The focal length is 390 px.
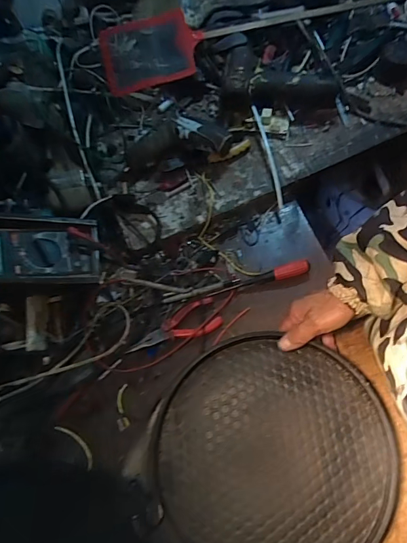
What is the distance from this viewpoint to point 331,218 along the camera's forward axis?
1435mm

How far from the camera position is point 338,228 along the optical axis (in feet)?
4.556

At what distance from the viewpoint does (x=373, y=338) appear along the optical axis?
1.595ft

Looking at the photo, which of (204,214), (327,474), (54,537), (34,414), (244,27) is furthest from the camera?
(244,27)

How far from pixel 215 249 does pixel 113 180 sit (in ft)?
0.687

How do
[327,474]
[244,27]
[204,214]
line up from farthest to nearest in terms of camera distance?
[244,27] > [204,214] > [327,474]

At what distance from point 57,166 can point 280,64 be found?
433 mm

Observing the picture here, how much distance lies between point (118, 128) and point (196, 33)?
8.36 inches

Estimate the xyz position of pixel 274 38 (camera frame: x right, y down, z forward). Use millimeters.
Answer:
(134, -430, 721)

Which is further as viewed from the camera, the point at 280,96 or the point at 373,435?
the point at 280,96

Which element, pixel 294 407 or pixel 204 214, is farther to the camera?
pixel 204 214

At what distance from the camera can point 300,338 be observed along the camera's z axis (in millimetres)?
484

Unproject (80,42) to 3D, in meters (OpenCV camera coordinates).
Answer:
(-0.231, -0.440, 0.786)

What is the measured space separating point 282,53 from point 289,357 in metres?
0.569

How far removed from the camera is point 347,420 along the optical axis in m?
0.477

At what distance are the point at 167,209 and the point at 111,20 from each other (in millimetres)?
456

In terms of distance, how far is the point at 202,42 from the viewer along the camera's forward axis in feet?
2.303

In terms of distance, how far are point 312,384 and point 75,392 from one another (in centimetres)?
33.4

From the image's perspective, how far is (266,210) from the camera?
0.654 metres

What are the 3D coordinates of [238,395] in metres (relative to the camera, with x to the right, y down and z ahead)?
(0.048, 0.165, 0.507)

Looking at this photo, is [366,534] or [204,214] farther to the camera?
[204,214]

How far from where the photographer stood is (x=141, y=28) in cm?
74.7

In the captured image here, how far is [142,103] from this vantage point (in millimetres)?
721
